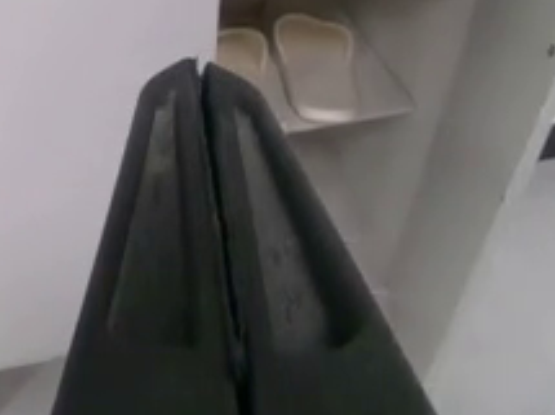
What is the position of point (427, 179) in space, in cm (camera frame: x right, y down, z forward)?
(14.0, -2.9, 85.1)

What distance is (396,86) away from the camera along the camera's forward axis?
33.54 inches

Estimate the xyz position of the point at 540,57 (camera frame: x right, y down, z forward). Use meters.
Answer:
(0.191, -0.112, 0.655)

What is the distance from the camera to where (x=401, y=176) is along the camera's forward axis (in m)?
0.900

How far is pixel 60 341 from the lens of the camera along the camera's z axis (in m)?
0.817

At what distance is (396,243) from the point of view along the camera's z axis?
36.79 inches

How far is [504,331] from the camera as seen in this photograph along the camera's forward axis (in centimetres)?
109.8

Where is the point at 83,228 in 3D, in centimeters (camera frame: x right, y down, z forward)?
(-16.8, 1.8, 71.5)

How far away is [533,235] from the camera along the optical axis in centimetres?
118.8

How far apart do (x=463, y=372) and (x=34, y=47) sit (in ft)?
2.247

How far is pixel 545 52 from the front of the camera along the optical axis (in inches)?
25.53

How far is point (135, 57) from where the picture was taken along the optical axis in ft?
1.990

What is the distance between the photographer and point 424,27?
0.792 metres
